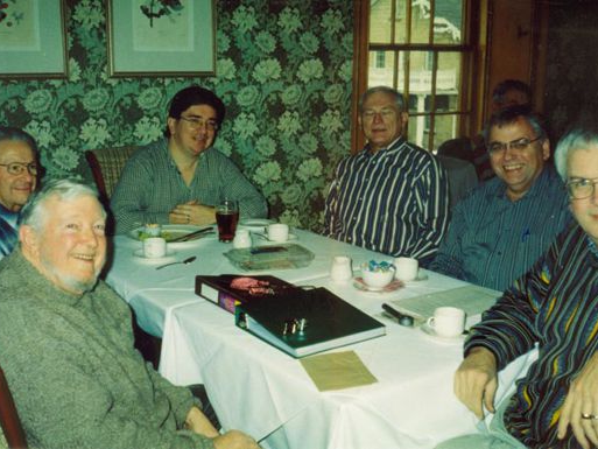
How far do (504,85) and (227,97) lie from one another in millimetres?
1648

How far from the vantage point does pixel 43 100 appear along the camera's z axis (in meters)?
3.30

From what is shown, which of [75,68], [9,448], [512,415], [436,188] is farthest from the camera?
[75,68]

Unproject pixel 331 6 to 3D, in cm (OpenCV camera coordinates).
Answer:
(20, -136, 409)

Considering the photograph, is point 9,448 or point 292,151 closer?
point 9,448

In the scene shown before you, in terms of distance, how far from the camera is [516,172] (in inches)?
89.1

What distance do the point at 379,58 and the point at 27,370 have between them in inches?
141

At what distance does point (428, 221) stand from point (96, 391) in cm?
186

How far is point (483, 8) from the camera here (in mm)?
4561

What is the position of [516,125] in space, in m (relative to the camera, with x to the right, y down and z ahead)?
(0.76, -0.34, 2.27)

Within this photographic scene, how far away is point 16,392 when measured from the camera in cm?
116

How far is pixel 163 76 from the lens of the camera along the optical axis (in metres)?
3.60

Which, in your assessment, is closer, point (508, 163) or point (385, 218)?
point (508, 163)

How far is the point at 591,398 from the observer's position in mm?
1260

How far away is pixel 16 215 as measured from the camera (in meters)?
2.10

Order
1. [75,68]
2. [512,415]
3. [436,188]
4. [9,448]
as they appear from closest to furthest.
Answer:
1. [9,448]
2. [512,415]
3. [436,188]
4. [75,68]

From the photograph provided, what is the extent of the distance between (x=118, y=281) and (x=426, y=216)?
136 centimetres

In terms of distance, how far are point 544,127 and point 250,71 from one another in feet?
6.61

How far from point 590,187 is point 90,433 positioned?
3.72 ft

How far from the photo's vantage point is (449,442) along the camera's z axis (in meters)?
1.38

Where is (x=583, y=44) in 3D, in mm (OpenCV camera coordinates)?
(2165, -1366, 4971)

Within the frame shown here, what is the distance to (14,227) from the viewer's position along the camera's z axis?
6.78ft
